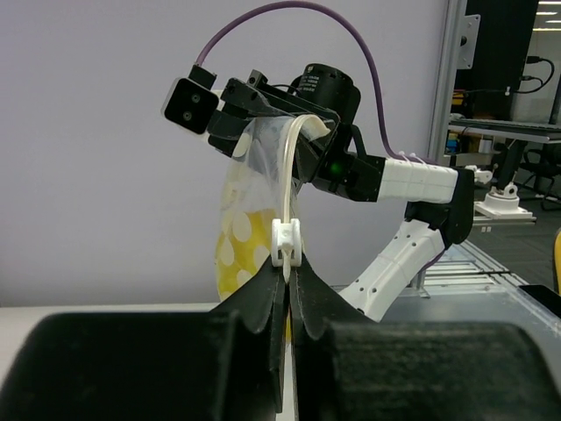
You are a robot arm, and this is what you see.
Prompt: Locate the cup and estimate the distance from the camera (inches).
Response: No cup in view

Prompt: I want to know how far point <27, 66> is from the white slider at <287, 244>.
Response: 30.5 inches

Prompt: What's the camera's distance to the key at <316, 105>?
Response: Not in view

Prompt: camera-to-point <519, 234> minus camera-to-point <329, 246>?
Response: 91.6 inches

